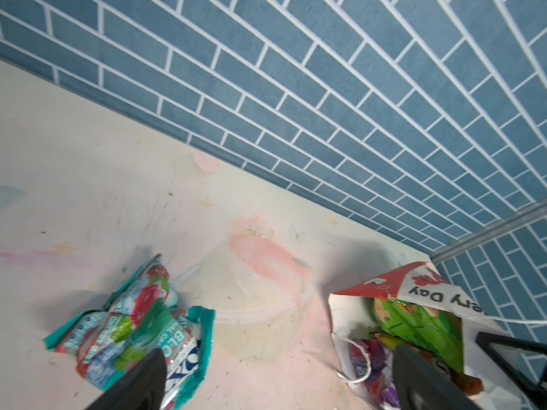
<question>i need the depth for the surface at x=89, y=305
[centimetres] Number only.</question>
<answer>25</answer>
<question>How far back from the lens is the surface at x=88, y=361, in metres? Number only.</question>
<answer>0.20</answer>
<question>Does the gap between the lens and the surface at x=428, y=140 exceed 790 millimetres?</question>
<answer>No</answer>
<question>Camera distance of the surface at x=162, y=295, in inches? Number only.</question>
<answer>9</answer>
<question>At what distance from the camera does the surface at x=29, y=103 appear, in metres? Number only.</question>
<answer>0.34</answer>
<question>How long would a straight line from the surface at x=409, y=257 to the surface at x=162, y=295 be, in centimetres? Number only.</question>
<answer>71</answer>
